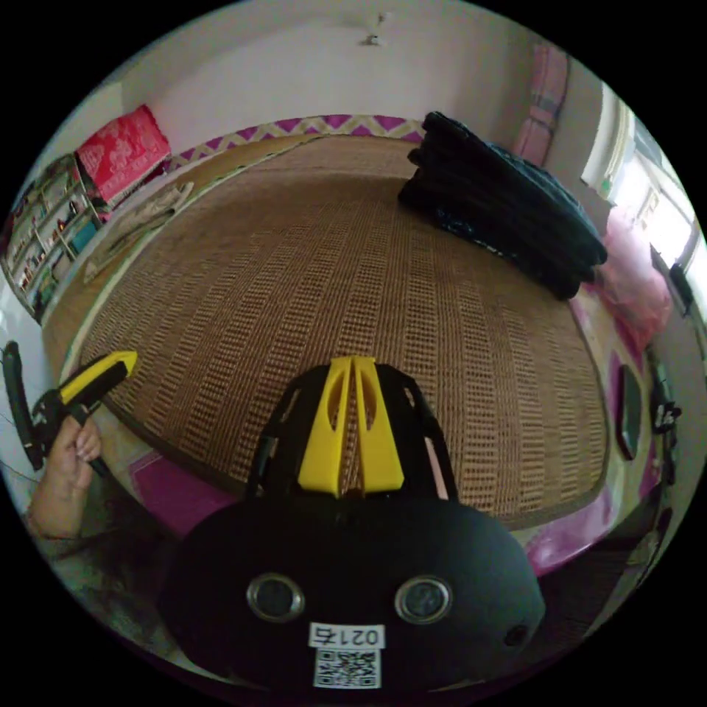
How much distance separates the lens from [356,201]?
39.7 centimetres

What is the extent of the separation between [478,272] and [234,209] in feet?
1.87

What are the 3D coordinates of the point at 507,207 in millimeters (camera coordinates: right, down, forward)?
(283, -283, 262)

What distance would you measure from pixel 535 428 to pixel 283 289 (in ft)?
1.20

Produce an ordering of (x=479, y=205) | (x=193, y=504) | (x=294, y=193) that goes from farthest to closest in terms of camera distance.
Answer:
(x=294, y=193) → (x=479, y=205) → (x=193, y=504)

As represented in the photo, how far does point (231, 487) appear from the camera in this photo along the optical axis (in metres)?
0.16

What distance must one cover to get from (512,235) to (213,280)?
0.54 metres

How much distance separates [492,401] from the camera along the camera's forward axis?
199 millimetres

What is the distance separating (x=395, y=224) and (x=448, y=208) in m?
0.12

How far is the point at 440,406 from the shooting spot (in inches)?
7.68

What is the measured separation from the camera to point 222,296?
25.8 centimetres

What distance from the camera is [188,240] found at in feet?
1.10

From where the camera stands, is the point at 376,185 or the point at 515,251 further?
the point at 376,185

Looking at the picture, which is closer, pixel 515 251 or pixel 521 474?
pixel 521 474

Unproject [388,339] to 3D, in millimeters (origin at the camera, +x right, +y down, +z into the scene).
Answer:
(37, -22, 230)

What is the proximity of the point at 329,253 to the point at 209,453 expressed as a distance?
1.019 ft

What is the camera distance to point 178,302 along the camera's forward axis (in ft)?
0.83

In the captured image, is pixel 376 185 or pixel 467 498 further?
pixel 376 185

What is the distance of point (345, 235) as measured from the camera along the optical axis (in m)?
0.33

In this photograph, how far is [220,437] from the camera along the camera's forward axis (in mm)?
176

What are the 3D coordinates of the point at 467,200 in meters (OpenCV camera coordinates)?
(0.213, -0.302, 0.294)

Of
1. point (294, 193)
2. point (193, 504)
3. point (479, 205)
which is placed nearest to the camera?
point (193, 504)

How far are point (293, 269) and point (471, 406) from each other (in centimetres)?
29.3
